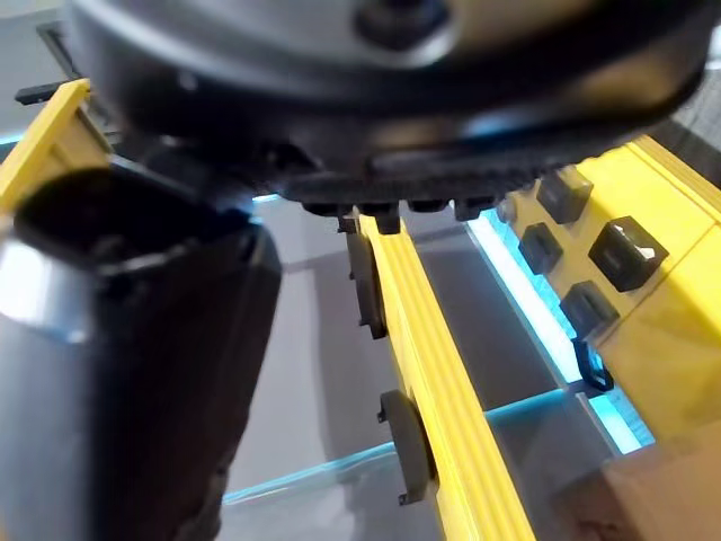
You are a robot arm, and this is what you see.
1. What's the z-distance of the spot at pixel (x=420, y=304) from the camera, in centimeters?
Maybe 38.1 centimeters.
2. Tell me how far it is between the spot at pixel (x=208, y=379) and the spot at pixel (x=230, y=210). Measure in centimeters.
They're about 3.0 centimeters apart.
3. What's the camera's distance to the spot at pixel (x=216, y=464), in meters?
I'd estimate 0.071 meters.
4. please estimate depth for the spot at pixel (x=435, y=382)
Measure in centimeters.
33.2 centimeters, roughly.
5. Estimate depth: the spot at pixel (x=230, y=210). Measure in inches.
Roughly 2.4 inches from the viewpoint.
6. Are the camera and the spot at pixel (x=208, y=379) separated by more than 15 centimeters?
no
